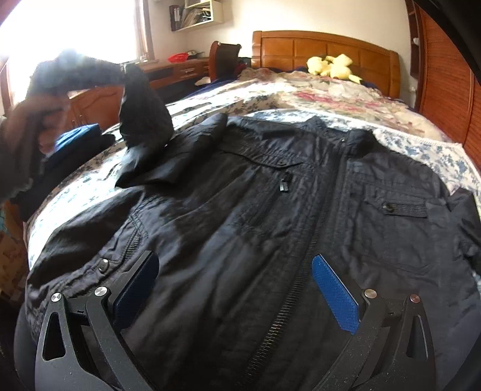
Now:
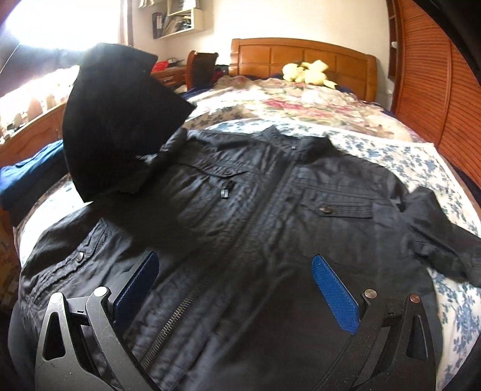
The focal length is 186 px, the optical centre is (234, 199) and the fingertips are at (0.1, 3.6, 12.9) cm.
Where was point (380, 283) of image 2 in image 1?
[440, 284]
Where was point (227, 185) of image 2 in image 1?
[285, 177]
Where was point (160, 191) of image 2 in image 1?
[207, 180]
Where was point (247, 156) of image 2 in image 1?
[297, 146]
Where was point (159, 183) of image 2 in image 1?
[200, 173]
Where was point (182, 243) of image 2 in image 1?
[247, 247]
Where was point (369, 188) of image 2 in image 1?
[421, 186]
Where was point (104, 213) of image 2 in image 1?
[135, 208]
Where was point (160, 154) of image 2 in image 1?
[202, 138]
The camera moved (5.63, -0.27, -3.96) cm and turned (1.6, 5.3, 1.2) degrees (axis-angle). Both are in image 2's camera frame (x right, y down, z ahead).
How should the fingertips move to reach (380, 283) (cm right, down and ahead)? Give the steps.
In image 1: (440, 284)
Lens distortion: too large to triangulate
Estimated depth ~ 13.9 cm
Right of the camera ~ 15.8 cm
Down from the camera ~ 9.1 cm
Offset = (right, down, depth) - fingertips = (15.8, 9.1, 13.9) - (0.1, 3.6, 12.9) = (15.7, 5.5, 1.0) cm
Would closing now pinch that exact spot? no
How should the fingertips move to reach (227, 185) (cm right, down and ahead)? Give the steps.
In image 1: (285, 177)
Lens distortion: small
With the camera's turn undone = (285, 177) rotated by (-1.6, -5.3, -1.2) degrees = (266, 182)
Parallax in x = 266 - 227 = 39 px
Pixels from centre = 266 - 234 = 32 px
Depth = (focal length * move right - pixels from centre * move ahead) / parallax = (186 * 5.63 - 32 * (-3.96)) / 39 = (1047.18 - (-126.72)) / 39 = 1173.9 / 39 = 30.1 cm
Right of the camera = (x - centre x) * depth / focal length = (227 - 234) * 30.1 / 186 = -1.1 cm
Down from the camera = (y - centre y) * depth / focal length = (185 - 199) * 30.1 / 186 = -2.3 cm
Offset = (right, down, depth) - fingertips = (-1.1, -2.3, 30.1) - (0.1, 3.6, 12.9) = (-1.2, -5.9, 17.2) cm
Would closing now pinch that exact spot? no
